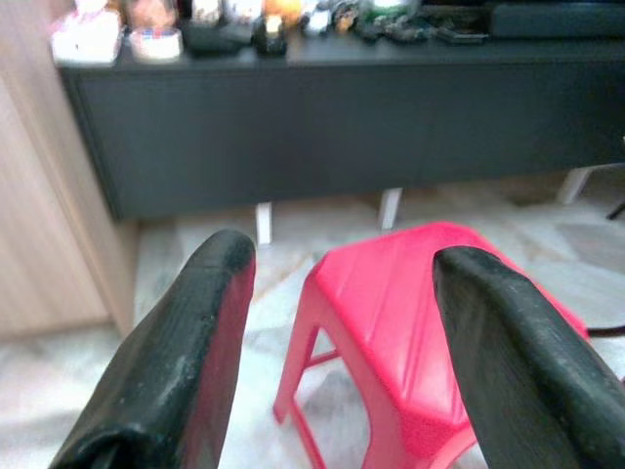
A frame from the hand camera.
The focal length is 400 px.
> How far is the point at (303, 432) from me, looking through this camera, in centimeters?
About 67.8 centimeters.
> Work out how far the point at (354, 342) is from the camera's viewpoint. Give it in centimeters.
It's 44.3 centimeters away.
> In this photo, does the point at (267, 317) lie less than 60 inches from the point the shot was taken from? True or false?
true
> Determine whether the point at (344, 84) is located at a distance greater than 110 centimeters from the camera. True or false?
false
